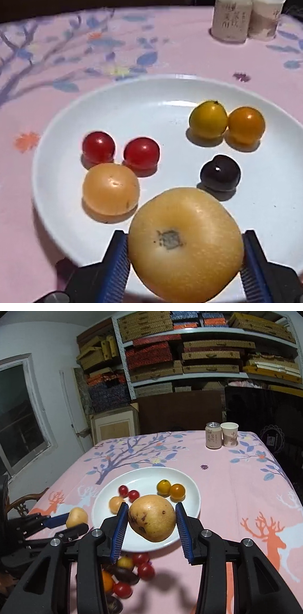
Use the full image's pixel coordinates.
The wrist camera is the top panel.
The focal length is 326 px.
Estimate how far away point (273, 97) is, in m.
0.420
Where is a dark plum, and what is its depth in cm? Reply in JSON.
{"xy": [219, 171], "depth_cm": 26.1}
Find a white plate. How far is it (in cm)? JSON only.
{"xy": [293, 191], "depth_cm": 28.1}
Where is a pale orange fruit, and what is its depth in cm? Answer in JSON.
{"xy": [110, 189], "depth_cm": 23.2}
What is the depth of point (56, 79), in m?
0.401
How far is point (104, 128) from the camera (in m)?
0.314
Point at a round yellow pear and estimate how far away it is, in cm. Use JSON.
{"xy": [184, 245], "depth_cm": 10.7}
